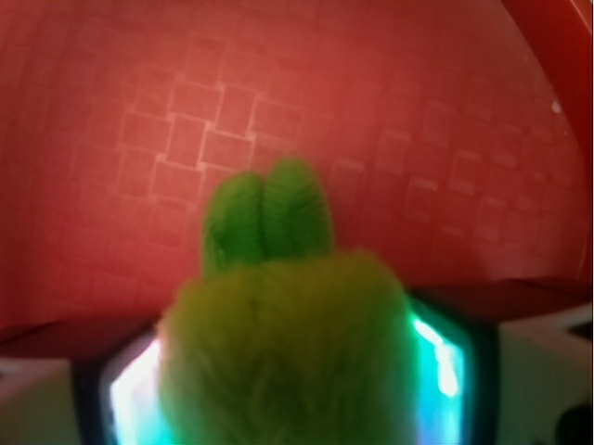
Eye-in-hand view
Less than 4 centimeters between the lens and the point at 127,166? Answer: No
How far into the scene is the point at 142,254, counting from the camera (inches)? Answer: 2.5 inches
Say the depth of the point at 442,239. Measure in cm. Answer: 6.5 centimeters
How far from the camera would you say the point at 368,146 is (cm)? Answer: 6.4 centimeters
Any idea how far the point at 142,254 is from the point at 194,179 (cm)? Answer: 2.0 centimeters
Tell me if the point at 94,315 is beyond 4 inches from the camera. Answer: No
